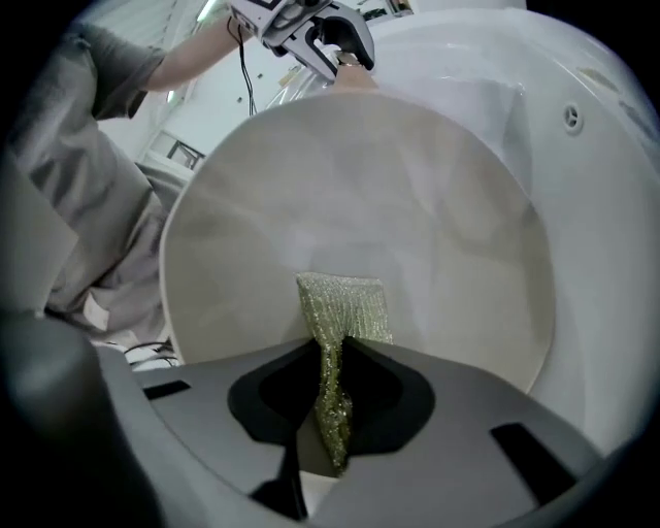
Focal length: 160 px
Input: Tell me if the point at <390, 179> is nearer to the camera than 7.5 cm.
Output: No
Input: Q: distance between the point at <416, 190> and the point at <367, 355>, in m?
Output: Looks like 0.191 m.
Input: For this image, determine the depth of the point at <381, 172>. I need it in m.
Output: Somewhere near 0.174 m.
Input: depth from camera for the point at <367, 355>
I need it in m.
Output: The camera is 0.076 m from the point at <367, 355>.
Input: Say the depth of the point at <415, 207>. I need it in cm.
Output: That's 17.3 cm.
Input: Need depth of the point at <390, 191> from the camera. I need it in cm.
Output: Close to 17.4 cm.
